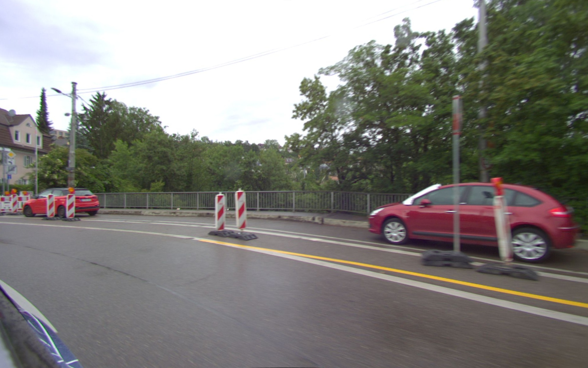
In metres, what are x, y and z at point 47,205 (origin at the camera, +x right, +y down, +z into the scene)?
(-12.14, 1.11, 15.37)

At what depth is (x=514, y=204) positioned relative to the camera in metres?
5.81

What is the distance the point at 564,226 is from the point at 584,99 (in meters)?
4.68

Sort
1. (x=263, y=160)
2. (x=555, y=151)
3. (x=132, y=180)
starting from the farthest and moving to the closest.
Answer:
1. (x=263, y=160)
2. (x=132, y=180)
3. (x=555, y=151)

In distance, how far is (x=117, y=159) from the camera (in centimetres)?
4373

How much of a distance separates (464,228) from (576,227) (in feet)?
5.60

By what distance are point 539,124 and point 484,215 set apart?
4.50 metres

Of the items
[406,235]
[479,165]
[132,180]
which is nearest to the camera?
[406,235]

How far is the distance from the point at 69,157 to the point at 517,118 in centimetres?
2743

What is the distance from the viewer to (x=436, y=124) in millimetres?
11326

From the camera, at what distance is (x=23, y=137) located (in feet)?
133

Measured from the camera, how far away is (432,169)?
11455 millimetres

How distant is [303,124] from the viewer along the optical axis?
15.1 metres

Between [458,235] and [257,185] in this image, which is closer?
[458,235]

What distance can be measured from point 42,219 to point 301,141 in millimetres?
13142

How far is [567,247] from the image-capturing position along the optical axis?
528 centimetres

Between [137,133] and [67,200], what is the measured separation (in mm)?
56392

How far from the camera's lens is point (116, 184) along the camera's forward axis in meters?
30.8

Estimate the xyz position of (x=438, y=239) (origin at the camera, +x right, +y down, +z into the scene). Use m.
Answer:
(3.26, 1.20, 6.69)

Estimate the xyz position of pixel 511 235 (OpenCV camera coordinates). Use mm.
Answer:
(4272, 983, 5874)

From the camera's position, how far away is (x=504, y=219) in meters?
5.87

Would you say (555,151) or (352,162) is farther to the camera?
(352,162)

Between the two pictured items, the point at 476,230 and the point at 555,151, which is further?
the point at 555,151
